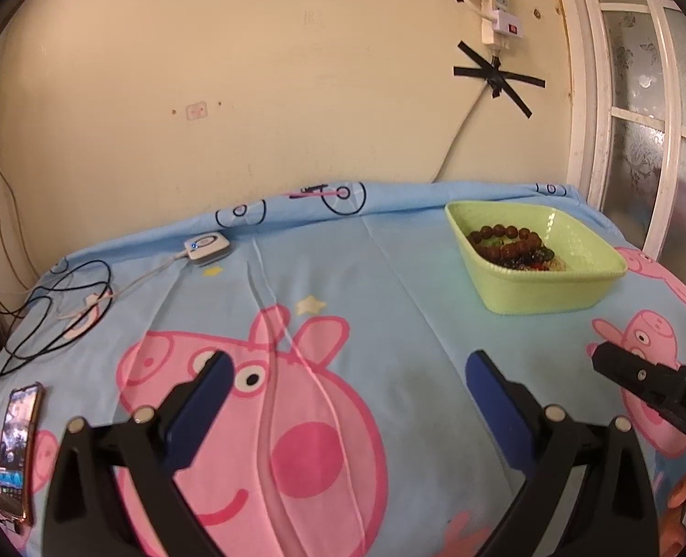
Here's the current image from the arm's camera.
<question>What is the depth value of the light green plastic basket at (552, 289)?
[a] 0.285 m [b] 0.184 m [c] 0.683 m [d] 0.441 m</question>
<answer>[b]</answer>
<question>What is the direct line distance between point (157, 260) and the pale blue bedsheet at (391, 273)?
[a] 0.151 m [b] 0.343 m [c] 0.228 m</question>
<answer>[b]</answer>
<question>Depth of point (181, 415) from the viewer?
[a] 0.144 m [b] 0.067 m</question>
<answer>[b]</answer>
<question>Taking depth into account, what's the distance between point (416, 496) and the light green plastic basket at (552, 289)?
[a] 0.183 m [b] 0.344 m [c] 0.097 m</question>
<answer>[a]</answer>
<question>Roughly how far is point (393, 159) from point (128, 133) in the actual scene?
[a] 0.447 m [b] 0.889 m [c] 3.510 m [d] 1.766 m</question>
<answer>[a]</answer>
